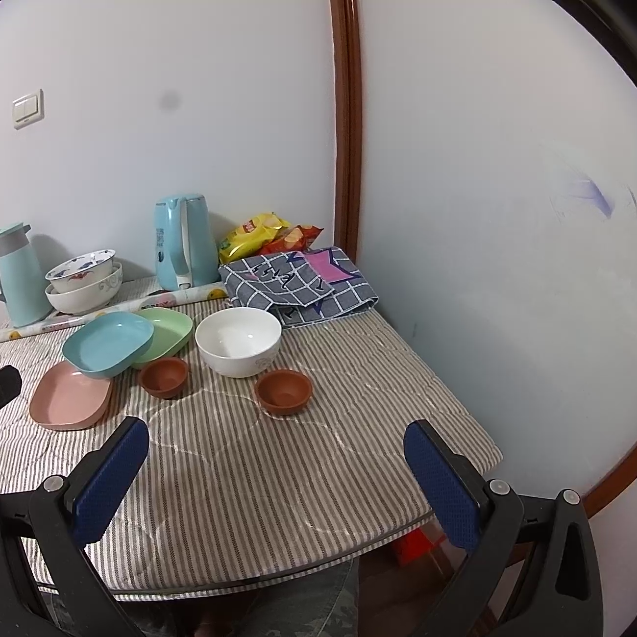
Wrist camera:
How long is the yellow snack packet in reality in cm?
16.4

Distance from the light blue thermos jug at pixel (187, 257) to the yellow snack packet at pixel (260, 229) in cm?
18.9

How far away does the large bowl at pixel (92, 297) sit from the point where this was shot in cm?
53.1

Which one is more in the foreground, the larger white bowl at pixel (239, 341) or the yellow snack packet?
larger white bowl

